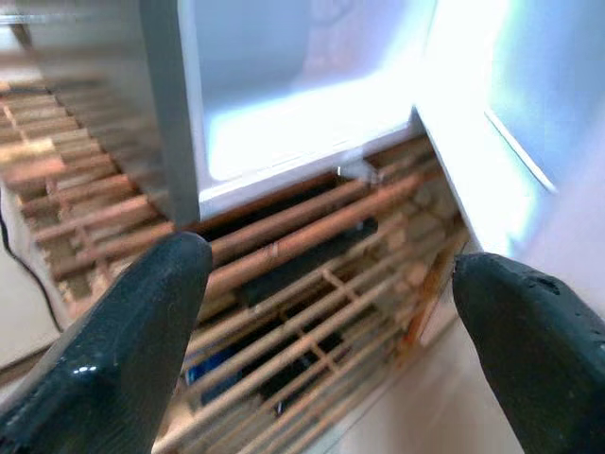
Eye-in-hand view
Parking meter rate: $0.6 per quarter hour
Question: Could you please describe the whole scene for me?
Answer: The tilted, slightly blurry view shows a rack of brown wooden slats with dark items visible between and beneath them. A white, box-like object with an open front and grey sides is at the top, and a bright pale surface is on the right. Two dark gripper fingers reach in from the bottom corners.

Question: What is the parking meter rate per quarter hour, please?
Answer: $0.6 per quarter hour

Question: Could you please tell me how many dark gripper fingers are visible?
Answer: There are two dark gripper fingers visible.

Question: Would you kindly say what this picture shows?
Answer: It shows a robot gripper's view of a brown slatted wooden rack with a white, box-like object above it.

Question: Quick one: depth of the rack near [312, 313]?
Answer: 46.6 cm

Question: Not the pixel distance, the real one: how far is the rack near [312, 313] from pixel [110, 318]?
Answer: 41.7 cm

